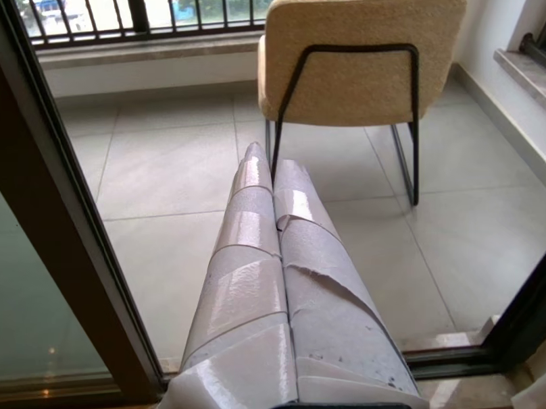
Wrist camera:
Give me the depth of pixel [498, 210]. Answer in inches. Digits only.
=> 66
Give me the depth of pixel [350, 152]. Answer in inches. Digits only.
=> 74
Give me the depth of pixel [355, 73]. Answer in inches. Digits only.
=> 51
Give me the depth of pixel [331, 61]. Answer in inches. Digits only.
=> 49
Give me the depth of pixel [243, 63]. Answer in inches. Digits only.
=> 85
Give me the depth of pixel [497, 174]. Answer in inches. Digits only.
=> 72
